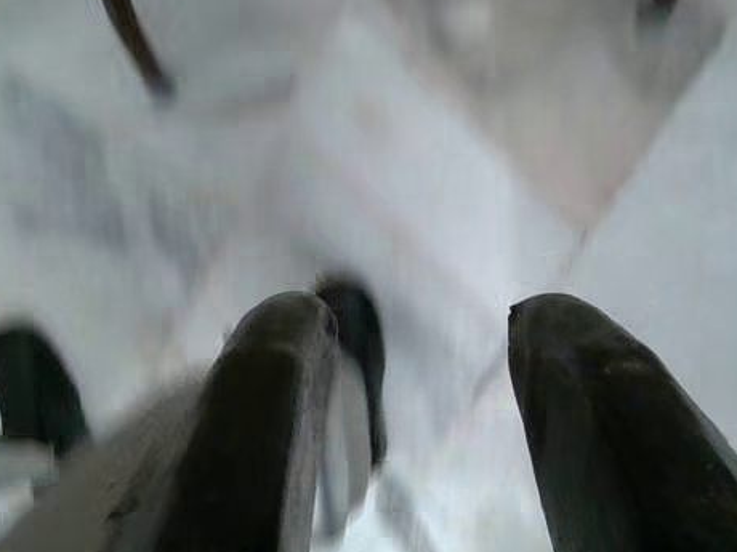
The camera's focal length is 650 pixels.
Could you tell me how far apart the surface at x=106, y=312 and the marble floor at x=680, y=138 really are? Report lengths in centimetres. Going straight from the surface at x=106, y=312 to the marble floor at x=680, y=138 covers 57.5 cm.
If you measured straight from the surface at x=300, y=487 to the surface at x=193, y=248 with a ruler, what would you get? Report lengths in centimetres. The distance separating the surface at x=300, y=487 and the surface at x=193, y=248 is roughly 58.7 cm.
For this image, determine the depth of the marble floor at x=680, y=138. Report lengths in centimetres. The z-distance from the camera to the marble floor at x=680, y=138 is 59.3 cm.
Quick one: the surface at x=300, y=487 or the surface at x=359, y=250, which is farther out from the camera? When the surface at x=359, y=250 and the surface at x=300, y=487 are compared by camera distance, the farther is the surface at x=359, y=250.
